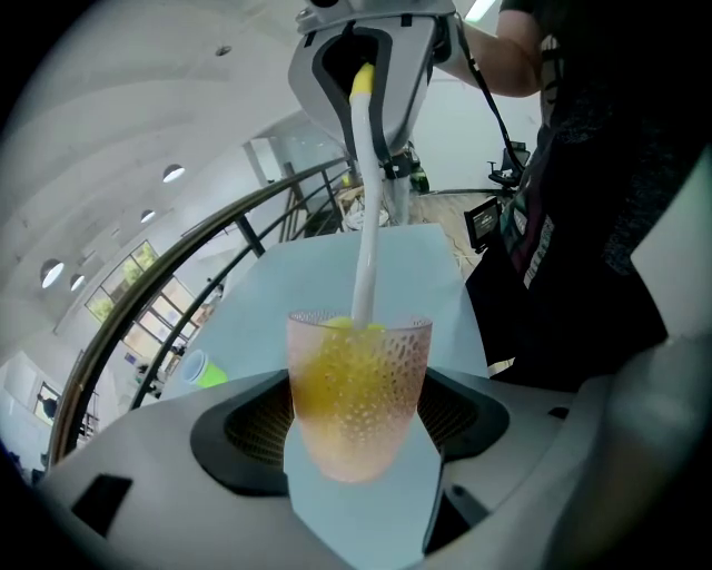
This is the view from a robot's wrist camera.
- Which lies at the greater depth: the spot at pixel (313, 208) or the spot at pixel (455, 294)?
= spot at pixel (313, 208)
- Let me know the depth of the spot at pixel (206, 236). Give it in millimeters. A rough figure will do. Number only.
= 574
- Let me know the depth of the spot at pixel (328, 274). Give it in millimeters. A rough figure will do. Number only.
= 525
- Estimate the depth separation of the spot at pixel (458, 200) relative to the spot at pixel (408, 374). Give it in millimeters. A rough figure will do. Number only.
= 2697
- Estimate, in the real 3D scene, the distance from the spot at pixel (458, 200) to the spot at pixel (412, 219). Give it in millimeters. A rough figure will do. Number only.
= 1326
